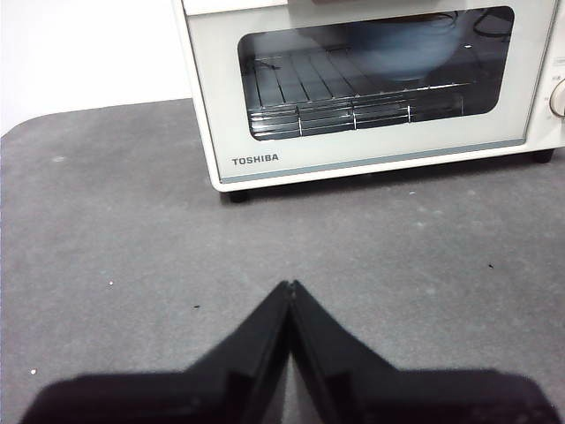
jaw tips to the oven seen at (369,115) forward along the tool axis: 255 mm.
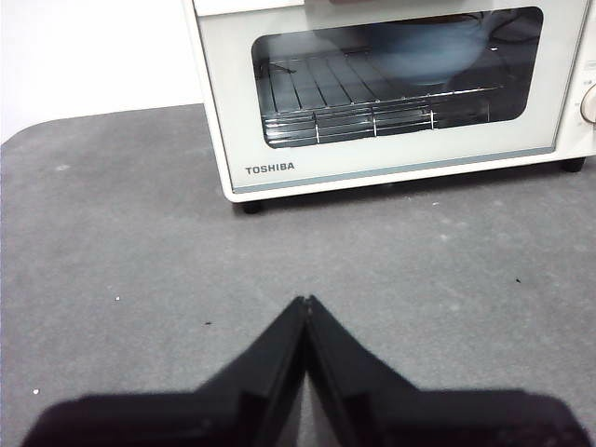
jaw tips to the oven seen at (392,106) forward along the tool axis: 252 mm.
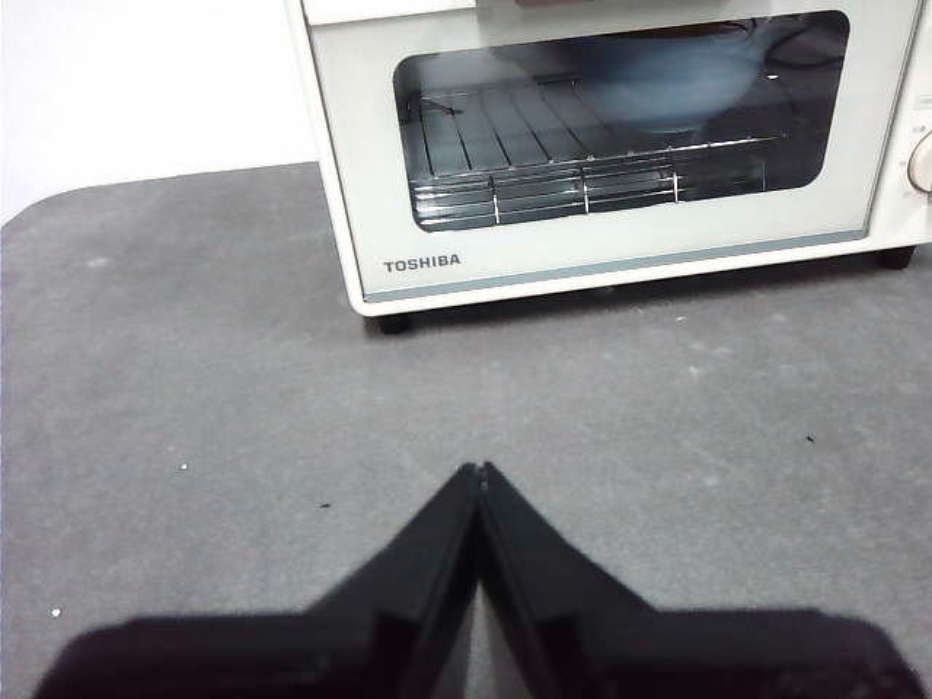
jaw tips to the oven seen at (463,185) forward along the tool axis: 245 mm.
